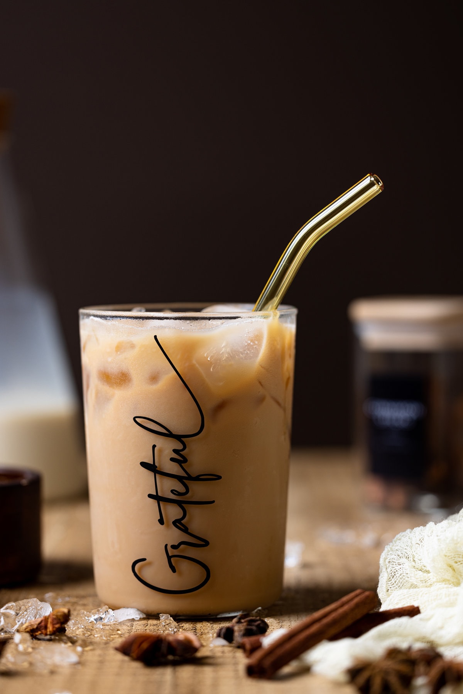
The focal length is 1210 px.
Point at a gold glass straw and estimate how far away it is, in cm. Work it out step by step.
Position in the image: (312, 237)
Edge pixels: (252, 309), (372, 173)
Span in pixels = √((372 − 252)² + (309 − 173)²) = 181 px
True span ≈ 6.8 cm
Distance = focal length × true span / span in pixels = 1210 × 6.8 / 181 = 45.5 cm
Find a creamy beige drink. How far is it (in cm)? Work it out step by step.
Position in the image: (189, 457)
Edge pixels: (186, 314), (189, 613)
Span in pixels = √((189 − 186)² + (613 − 314)²) = 299 px
True span ≈ 11.1 cm
Distance = focal length × true span / span in pixels = 1210 × 11.1 / 299 = 44.9 cm
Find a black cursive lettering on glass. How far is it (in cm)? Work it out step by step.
Position in the image: (176, 493)
Edge pixels: (155, 335), (179, 593)
Span in pixels = √((179 − 155)² + (593 − 335)²) = 259 px
True span ≈ 9.5 cm
Distance = focal length × true span / span in pixels = 1210 × 9.5 / 259 = 44.4 cm
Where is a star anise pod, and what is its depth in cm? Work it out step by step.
Position in the image: (159, 646)
Edge pixels: (116, 648), (201, 644)
Span in pixels = √((201 − 116)² + (648 − 644)²) = 85 px
True span ≈ 2.9 cm
Distance = focal length × true span / span in pixels = 1210 × 2.9 / 85 = 41.3 cm
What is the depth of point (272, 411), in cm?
45.5
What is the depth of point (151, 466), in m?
0.44
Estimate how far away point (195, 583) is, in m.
0.45
